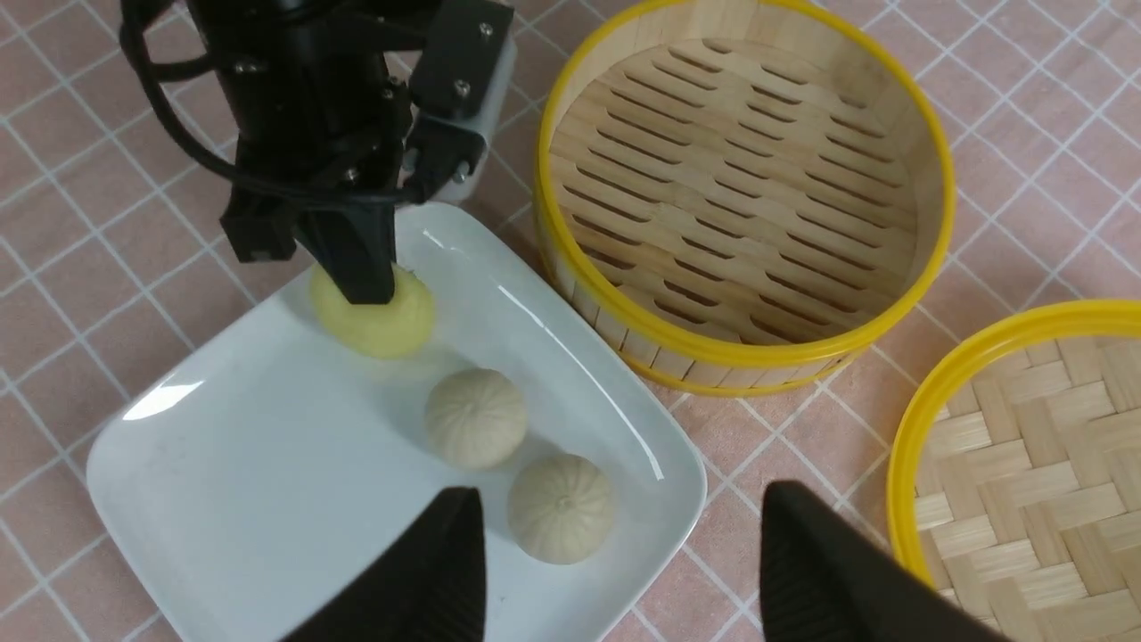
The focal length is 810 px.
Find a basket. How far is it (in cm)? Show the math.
Pixel: (746, 185)
Edge pixels: (536, 197), (953, 197)
Span in the image = 953 − 536 = 417 px
Physical span ≈ 22.1 cm
Distance from the camera = focal length × physical span / span in the image = 810 × 22.1 / 417 = 42.9 cm
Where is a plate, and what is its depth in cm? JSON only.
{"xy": [267, 473], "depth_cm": 41.8}
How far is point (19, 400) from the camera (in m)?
0.424
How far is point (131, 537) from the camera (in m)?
0.397
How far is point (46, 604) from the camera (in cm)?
39.0
